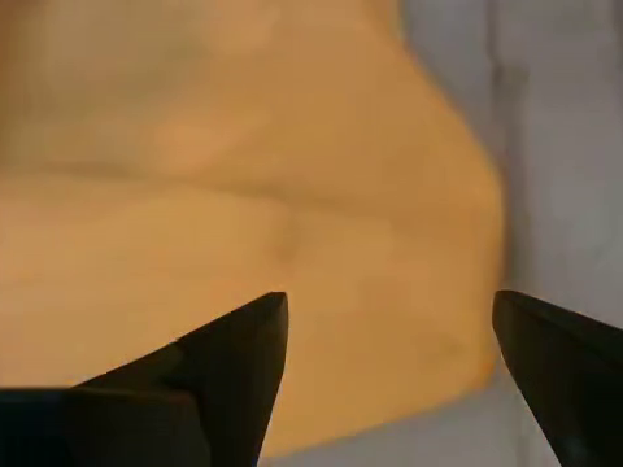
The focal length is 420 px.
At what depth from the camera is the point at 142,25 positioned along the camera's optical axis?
0.236m

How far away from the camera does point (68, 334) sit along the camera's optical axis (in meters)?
0.203

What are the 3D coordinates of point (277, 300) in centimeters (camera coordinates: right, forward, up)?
(-0.8, 9.8, -1.6)

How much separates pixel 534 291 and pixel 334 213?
0.087m

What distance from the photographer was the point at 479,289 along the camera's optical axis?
161 millimetres

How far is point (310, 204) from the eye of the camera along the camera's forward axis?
0.620 feet

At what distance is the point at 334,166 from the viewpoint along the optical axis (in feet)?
0.625

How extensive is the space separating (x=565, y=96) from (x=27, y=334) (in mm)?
269

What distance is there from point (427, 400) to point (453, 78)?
140 mm

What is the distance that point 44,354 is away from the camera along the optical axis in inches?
8.00

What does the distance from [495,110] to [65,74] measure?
227 mm

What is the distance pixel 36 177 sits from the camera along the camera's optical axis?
0.748 ft

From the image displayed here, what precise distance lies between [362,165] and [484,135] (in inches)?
2.16

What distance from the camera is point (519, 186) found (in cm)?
17.0

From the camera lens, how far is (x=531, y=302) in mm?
88

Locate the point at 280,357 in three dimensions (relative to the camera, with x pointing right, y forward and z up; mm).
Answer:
(-7, 98, -29)

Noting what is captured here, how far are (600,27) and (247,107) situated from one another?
0.536ft

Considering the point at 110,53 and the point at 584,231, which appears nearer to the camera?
the point at 584,231

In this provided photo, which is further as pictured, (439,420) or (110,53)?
(110,53)

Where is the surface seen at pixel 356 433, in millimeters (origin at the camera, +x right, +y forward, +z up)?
(18, 162, -78)
